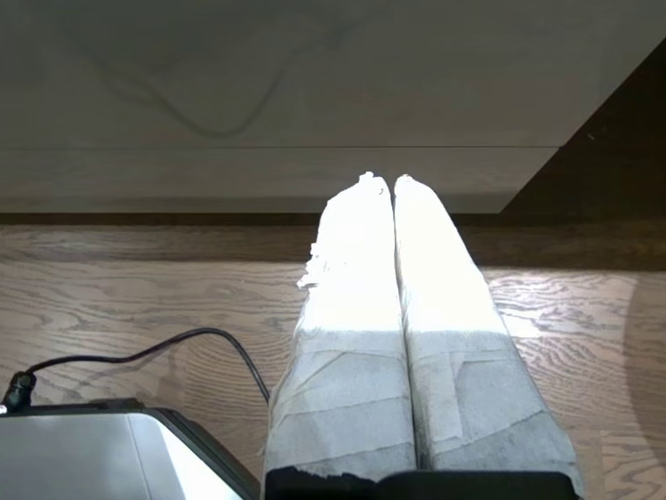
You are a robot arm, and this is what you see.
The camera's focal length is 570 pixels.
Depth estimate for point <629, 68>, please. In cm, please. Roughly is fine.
~39cm
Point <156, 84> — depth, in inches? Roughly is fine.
~17in
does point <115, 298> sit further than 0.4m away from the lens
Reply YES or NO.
YES
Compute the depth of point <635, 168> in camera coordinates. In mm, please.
~862mm
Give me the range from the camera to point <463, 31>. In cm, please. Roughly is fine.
~35cm
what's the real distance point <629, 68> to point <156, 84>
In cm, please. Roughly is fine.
~34cm
